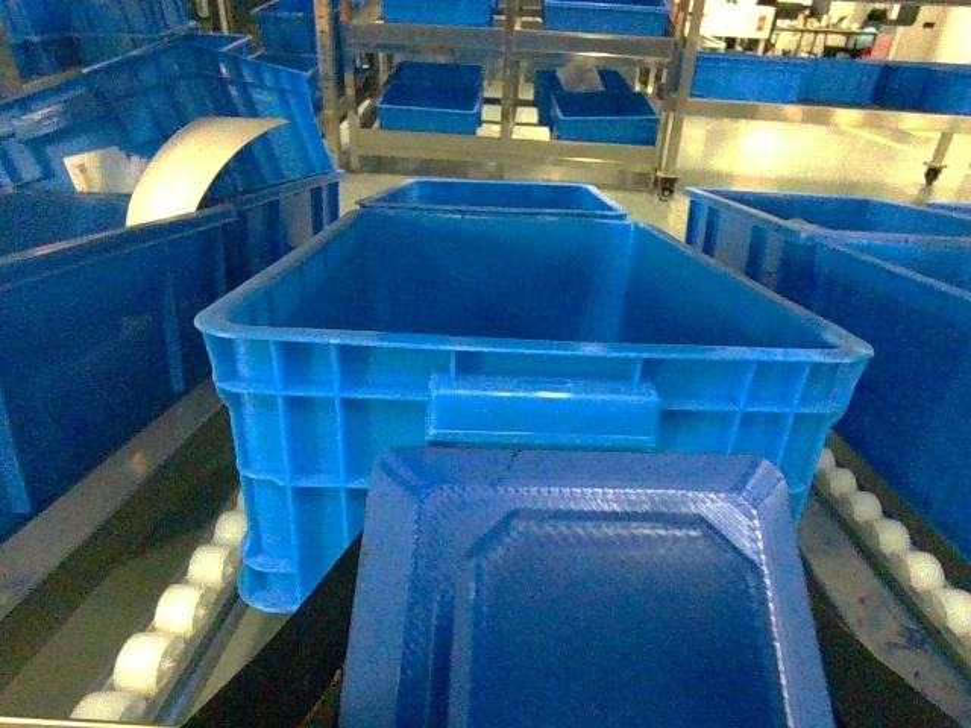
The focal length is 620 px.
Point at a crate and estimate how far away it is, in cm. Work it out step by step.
Location: (490, 546)
Edges: (357, 587), (804, 587)
Size in pixels = 804 - 357 = 447 px
Actual size ≈ 4.7 cm
Distance = focal length * actual size / size in pixels = 620 * 4.7 / 447 = 6.5 cm
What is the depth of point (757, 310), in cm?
39.0
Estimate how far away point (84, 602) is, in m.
0.348
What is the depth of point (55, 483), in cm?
40.6
